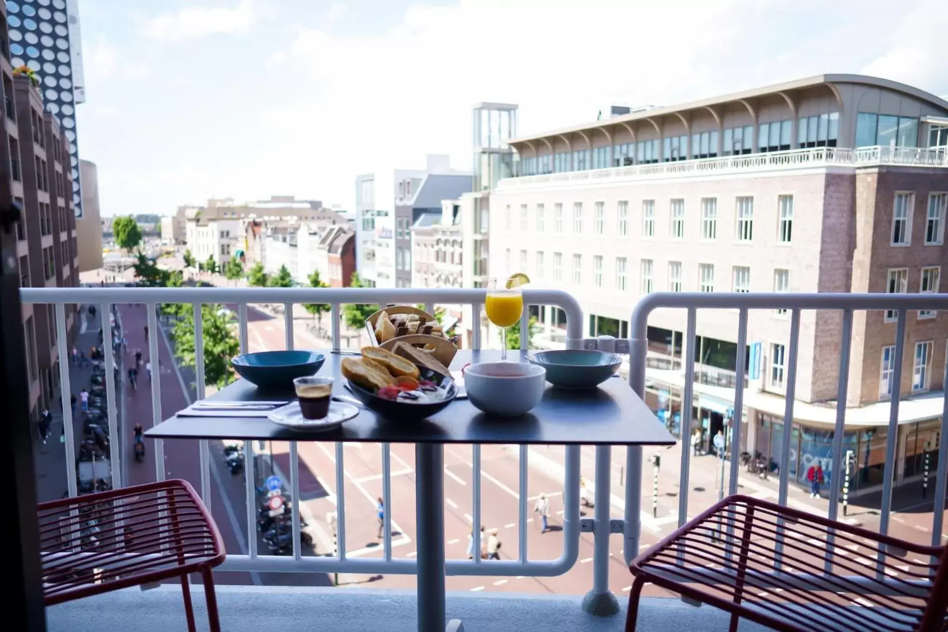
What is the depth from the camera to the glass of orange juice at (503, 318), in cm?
139.4
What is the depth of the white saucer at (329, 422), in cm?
94.1
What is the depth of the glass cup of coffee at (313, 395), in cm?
92.8
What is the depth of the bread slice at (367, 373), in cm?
96.8
